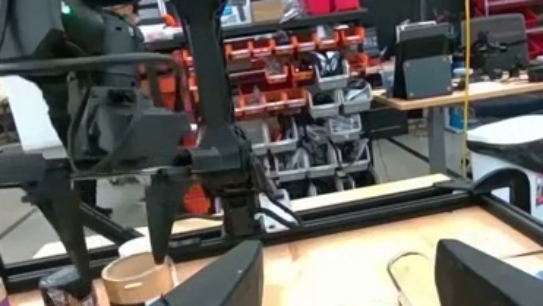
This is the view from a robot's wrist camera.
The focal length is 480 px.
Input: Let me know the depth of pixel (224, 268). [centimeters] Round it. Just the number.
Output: 9
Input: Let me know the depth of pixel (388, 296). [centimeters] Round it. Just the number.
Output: 52
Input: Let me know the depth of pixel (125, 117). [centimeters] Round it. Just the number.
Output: 36
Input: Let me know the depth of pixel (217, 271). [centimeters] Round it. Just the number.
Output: 9
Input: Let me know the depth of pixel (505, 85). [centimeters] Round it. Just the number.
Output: 239
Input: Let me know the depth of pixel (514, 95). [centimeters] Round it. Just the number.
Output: 227
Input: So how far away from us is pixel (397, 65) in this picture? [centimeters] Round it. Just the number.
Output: 232
